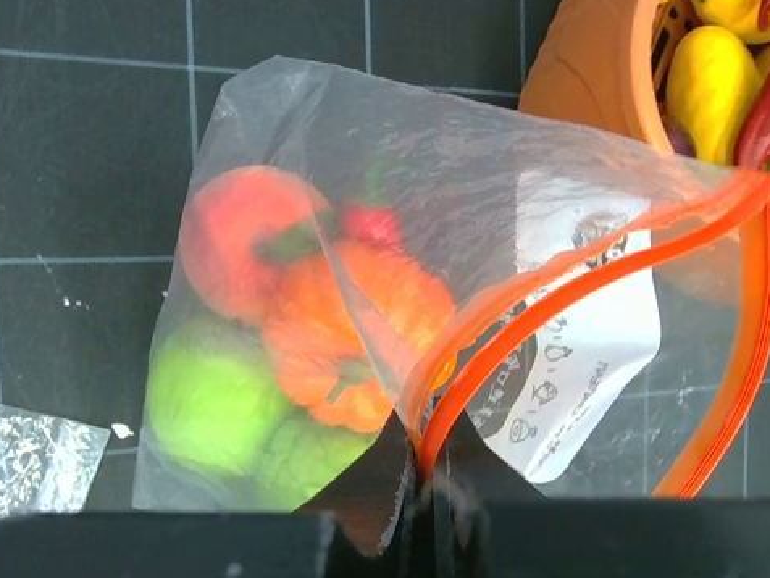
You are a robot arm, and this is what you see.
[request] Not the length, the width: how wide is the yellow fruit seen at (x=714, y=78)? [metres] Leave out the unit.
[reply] 0.056
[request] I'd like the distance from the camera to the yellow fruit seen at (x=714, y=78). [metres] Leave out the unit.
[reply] 0.402
